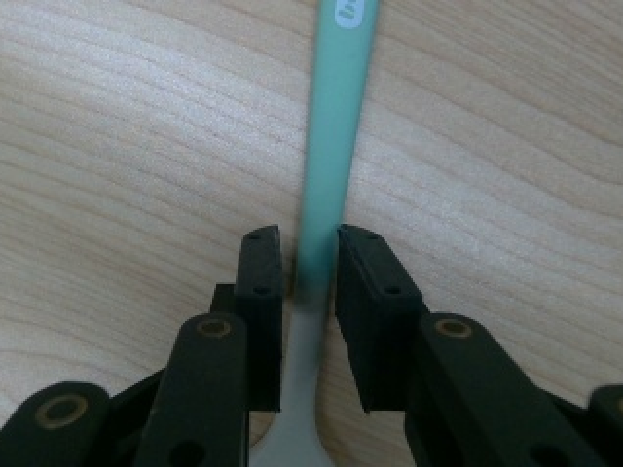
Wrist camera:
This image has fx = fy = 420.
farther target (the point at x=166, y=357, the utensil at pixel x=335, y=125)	point at x=166, y=357
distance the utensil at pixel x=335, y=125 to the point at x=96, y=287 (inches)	3.0
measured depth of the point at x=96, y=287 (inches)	4.4
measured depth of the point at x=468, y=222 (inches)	4.6
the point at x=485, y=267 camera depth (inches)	4.7
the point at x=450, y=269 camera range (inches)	4.7
